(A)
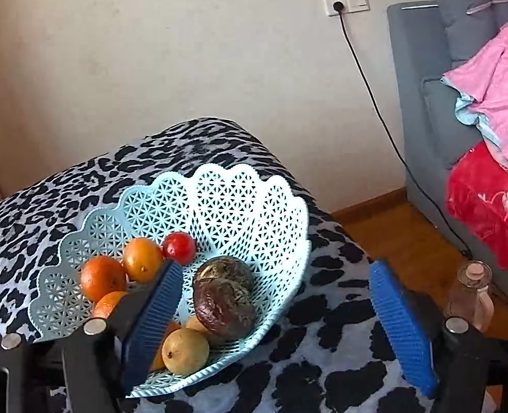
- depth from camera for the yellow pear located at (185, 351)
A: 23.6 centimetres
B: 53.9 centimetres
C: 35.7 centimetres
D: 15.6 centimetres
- D
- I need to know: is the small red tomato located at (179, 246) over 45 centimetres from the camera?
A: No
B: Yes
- A
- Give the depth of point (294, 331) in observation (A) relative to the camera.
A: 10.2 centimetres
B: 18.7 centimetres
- B
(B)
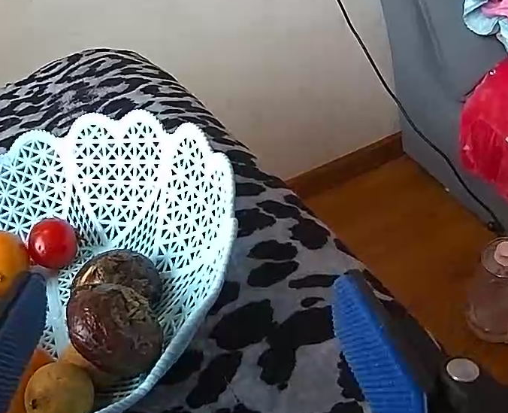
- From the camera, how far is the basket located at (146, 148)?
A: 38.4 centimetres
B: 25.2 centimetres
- B
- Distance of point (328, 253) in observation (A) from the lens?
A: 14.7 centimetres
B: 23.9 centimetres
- B
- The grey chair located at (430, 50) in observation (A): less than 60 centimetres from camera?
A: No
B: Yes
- A
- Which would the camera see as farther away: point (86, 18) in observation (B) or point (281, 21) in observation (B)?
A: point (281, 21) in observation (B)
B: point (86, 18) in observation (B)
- A
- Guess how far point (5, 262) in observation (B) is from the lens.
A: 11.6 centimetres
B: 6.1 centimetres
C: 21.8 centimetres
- C
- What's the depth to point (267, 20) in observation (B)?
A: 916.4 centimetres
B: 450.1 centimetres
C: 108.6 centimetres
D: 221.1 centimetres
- C
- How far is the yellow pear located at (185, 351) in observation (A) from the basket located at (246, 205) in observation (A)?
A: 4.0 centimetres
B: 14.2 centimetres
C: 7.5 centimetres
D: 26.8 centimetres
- B
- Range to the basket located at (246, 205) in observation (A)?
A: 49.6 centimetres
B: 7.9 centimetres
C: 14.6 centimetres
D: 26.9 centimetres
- D
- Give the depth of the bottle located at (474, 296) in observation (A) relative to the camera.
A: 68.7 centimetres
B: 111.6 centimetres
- A
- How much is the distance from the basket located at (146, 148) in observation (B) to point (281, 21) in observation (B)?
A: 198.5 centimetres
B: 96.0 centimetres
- B
